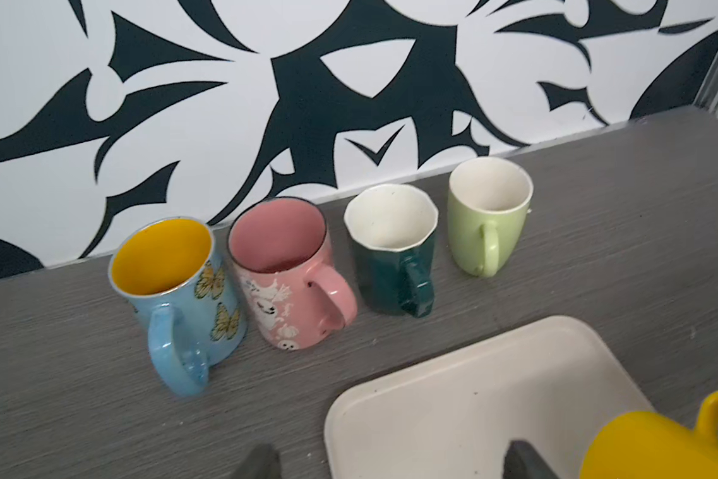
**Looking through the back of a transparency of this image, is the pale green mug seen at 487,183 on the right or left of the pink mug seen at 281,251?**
Left

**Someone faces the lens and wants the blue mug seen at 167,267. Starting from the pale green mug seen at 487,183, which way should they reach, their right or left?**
Right

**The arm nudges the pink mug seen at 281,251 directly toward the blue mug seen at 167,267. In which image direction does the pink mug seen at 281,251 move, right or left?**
Left

